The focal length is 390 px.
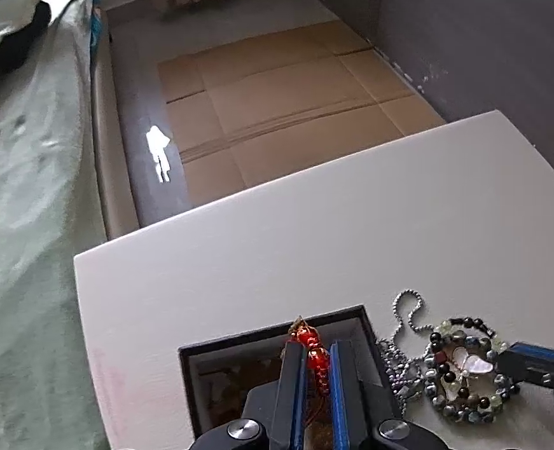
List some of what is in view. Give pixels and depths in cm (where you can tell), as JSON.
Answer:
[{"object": "red cord bracelet", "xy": [317, 360]}, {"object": "open black jewelry box", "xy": [249, 340], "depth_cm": 20.0}, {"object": "silver ball chain", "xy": [404, 318]}, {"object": "multicoloured bead bracelet", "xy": [465, 382]}, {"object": "white table", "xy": [312, 242], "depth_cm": 28.9}]

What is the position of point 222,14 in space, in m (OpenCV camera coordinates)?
(-0.226, -0.823, 1.370)

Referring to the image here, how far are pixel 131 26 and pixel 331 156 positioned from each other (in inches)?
43.75

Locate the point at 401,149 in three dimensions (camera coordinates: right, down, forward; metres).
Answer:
(0.110, -0.068, 0.332)

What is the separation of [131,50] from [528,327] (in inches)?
57.92

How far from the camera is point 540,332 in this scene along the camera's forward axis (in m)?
0.231

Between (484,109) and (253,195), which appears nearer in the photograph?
(253,195)

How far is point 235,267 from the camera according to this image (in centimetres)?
28.2

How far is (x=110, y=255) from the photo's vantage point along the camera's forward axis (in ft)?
0.968

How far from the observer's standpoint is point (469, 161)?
32.0 cm

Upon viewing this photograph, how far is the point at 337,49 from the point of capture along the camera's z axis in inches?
46.03

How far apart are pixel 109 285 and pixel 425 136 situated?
0.986 feet

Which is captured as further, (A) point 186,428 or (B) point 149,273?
(B) point 149,273

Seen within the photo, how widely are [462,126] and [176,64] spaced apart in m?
1.089

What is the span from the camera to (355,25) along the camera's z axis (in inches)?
47.77

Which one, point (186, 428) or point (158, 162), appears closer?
point (186, 428)

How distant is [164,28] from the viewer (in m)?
1.355

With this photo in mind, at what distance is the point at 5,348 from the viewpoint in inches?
9.98
